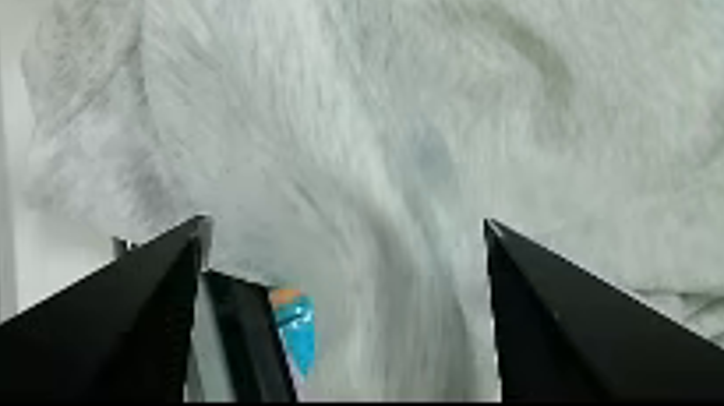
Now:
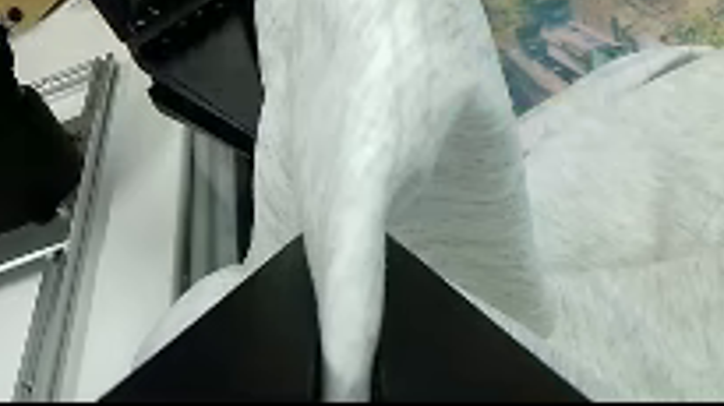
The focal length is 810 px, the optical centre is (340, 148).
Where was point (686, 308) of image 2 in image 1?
out of view
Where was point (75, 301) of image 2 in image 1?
out of view
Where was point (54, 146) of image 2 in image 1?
out of view
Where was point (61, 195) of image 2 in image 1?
out of view
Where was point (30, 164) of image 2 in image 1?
out of view
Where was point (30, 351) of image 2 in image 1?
out of view
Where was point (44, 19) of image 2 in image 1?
out of view
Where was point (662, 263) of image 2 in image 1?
out of view
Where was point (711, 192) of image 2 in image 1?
out of view
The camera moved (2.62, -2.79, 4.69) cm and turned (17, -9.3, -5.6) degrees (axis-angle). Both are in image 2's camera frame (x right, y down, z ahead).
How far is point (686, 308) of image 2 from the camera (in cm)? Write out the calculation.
Same point in image 1: out of view, so can't triangulate
Depth by eye ≈ 37.2 cm
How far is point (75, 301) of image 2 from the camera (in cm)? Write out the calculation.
Same point in image 1: out of view, so can't triangulate
Depth by eye ≈ 56.6 cm
